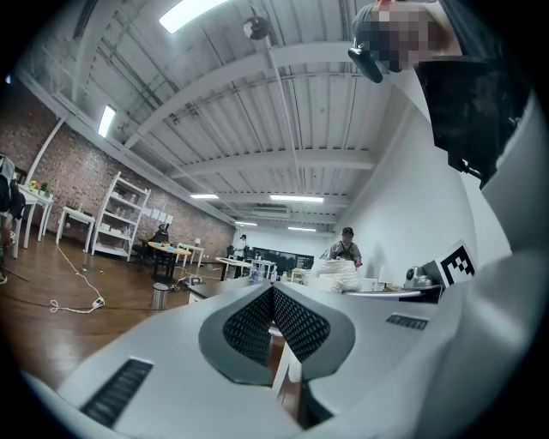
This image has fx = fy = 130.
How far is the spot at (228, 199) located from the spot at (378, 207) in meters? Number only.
4.32
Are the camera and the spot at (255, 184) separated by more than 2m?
yes
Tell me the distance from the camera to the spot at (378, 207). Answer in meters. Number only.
1.83
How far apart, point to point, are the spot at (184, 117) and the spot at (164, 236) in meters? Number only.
2.85
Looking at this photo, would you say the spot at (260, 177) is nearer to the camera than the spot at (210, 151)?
no
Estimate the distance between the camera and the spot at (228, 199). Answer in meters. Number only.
4.49
